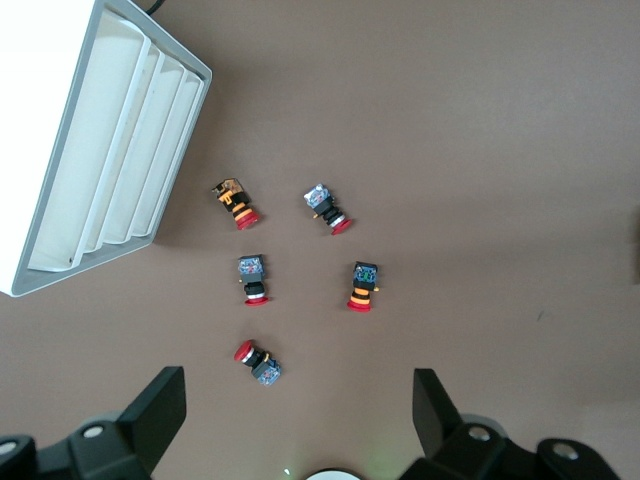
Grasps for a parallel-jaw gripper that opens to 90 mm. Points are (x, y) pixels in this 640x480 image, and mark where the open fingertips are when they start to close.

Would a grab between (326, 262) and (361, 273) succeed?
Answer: No

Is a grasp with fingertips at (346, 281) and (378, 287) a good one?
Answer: Yes

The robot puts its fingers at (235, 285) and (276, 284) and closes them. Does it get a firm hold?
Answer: Yes

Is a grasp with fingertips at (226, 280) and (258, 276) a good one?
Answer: No

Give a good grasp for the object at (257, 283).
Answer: [[237, 280], [269, 277]]

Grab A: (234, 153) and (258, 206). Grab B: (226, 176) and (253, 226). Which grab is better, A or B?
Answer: B

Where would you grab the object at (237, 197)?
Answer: [[223, 177], [251, 228]]

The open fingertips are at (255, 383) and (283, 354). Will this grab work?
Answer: Yes

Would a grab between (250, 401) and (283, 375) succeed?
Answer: No

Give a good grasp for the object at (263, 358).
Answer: [[248, 371], [271, 349]]

